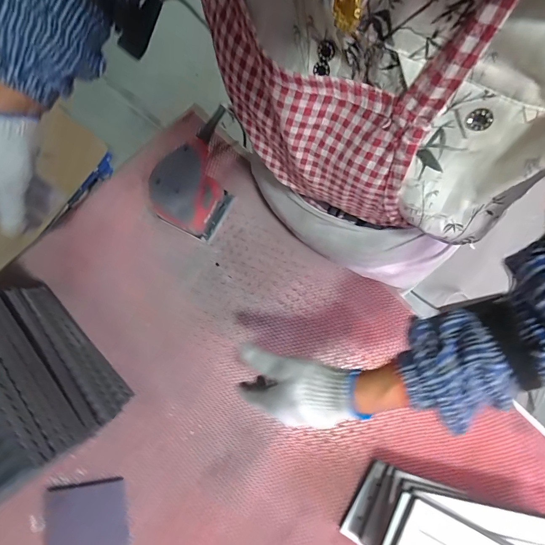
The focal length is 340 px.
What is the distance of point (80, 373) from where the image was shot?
1.648ft

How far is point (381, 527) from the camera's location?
47.5 cm

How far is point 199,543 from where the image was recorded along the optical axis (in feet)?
1.664

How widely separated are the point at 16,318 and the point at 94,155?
1.049m

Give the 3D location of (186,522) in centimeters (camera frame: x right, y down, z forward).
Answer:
(-13.0, 37.8, 50.9)

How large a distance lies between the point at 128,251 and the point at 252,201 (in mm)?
245

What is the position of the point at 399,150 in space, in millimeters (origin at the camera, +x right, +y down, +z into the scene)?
(79, -76, 210)

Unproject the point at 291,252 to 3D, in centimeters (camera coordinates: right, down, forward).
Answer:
(3.4, -3.6, 60.0)

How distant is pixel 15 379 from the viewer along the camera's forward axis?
1.285 ft

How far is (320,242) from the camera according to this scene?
472mm

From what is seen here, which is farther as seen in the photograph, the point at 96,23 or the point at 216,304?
the point at 216,304

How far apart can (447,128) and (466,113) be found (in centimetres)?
1.4

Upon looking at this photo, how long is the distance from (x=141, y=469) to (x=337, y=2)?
61.7 cm

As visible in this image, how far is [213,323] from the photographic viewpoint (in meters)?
0.576

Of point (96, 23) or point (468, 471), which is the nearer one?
point (96, 23)

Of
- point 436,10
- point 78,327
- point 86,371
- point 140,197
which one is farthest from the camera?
point 140,197

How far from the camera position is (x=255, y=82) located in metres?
0.259

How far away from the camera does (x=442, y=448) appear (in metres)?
0.542

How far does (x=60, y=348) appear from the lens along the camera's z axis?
504mm

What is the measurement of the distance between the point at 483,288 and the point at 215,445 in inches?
46.86

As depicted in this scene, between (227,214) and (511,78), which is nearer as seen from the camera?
(511,78)

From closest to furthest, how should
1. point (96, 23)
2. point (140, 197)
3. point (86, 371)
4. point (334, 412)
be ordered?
1. point (334, 412)
2. point (96, 23)
3. point (86, 371)
4. point (140, 197)

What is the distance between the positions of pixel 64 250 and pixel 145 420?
1.074 feet
